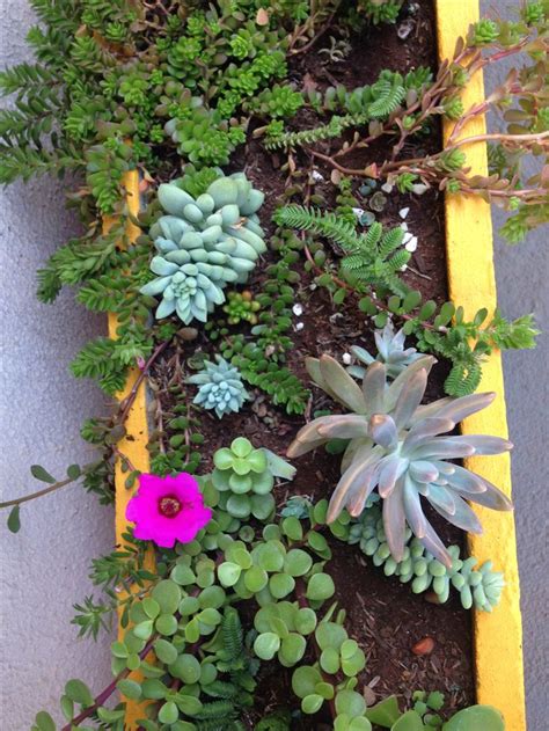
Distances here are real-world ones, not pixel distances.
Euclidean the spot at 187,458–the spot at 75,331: 149 millimeters.
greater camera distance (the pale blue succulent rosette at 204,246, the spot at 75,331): The spot at 75,331.
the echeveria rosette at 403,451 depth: 495 millimeters.
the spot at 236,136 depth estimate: 539 millimeters.
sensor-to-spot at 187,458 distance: 537 millimeters.
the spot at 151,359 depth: 540 millimeters.
